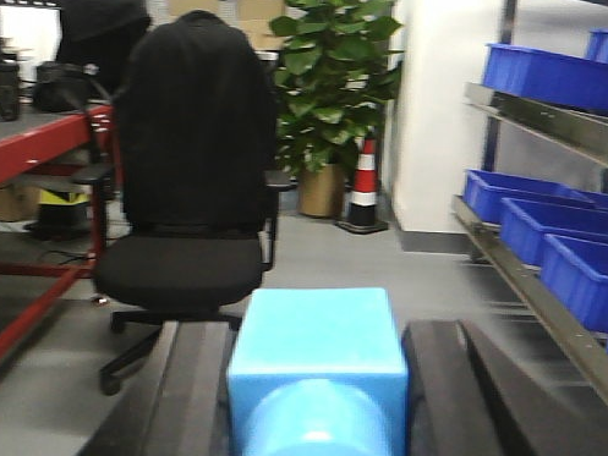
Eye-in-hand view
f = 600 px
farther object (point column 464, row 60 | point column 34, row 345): Point column 464, row 60.
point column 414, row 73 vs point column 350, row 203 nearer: Point column 414, row 73.
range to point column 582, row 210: 7.5ft.
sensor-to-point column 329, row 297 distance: 0.4ft.
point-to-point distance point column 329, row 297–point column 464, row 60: 9.4ft.
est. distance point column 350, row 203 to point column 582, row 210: 4.6ft.
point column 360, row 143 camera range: 10.9ft.
